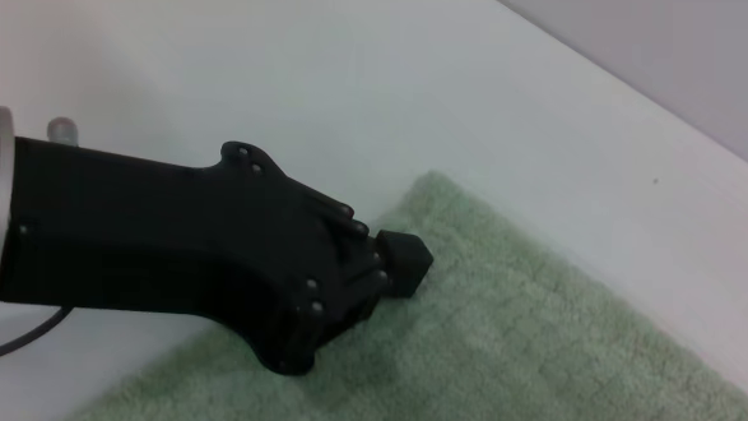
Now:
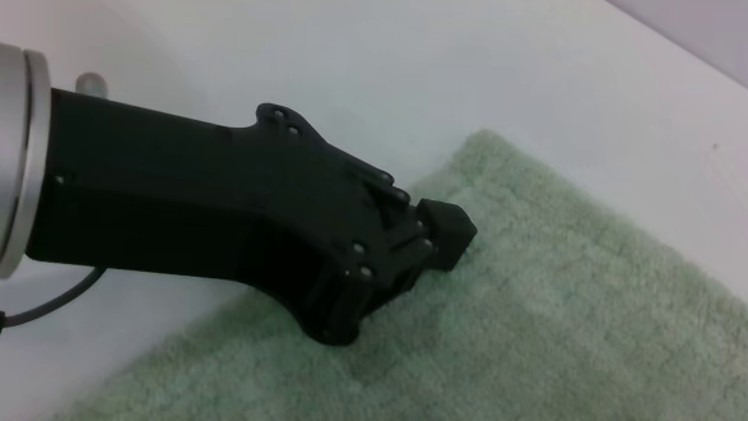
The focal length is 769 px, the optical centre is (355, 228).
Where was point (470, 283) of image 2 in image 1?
[415, 320]
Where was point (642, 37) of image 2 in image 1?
[589, 76]
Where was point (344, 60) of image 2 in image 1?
[305, 102]
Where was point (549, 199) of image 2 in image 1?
[492, 238]
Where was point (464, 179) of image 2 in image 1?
[413, 219]
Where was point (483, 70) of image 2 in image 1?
[437, 111]
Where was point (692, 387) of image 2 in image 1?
[618, 418]
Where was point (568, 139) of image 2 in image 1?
[515, 178]
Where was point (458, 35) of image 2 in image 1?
[414, 76]
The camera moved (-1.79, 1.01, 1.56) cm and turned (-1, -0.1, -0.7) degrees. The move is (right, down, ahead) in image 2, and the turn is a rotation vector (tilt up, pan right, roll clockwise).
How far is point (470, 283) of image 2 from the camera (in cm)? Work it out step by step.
In image 1: (415, 320)
Lens distortion: small
Without the rotation = (415, 320) rotated by (1, 0.1, 0.7) degrees = (415, 307)
Disparity in x = 415 - 470 = -55 px
Pixels from centre = 415 - 355 = 60 px
Depth = (focal length * move right - pixels from centre * move ahead) / disparity = (769 * (-1.79) - 60 * 1.56) / (-55) = (-1376.51 - 93.6) / (-55) = -1470.11 / (-55) = 26.7 cm
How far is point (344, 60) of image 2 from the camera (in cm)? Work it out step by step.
In image 1: (305, 102)
Lens distortion: small
Without the rotation = (305, 102) rotated by (1, 0.1, 0.7) degrees = (308, 88)
Disparity in x = 308 - 344 = -36 px
Pixels from centre = 308 - 355 = -47 px
Depth = (focal length * move right - pixels from centre * move ahead) / disparity = (769 * (-1.79) - (-47) * 1.56) / (-36) = (-1376.51 - (-73.32)) / (-36) = -1303.19 / (-36) = 36.2 cm
